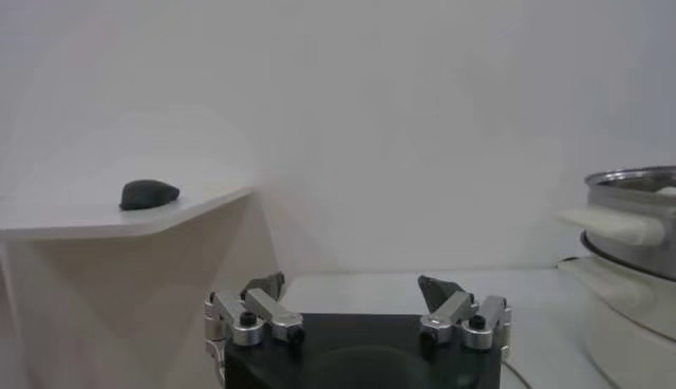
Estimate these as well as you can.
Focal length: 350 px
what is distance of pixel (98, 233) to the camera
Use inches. 16.4
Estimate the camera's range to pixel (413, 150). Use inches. 27.1
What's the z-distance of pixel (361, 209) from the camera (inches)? 28.5
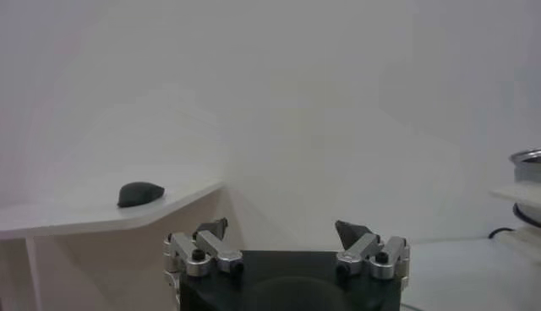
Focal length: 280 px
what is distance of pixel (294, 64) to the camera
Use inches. 26.2
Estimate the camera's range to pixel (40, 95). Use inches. 30.2
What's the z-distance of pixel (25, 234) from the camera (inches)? 17.3
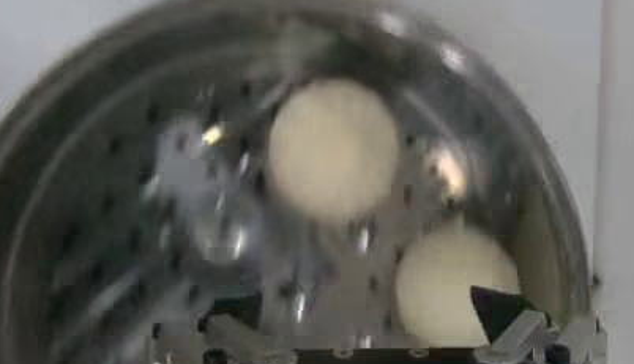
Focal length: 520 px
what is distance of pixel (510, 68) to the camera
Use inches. 19.9
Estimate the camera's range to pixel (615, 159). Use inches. 20.7
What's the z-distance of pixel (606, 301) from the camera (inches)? 19.8
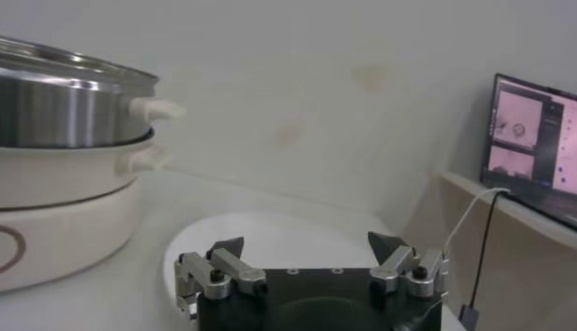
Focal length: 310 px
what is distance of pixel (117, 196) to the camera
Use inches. 14.1
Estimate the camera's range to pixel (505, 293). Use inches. 20.0
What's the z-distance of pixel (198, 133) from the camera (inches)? 28.4
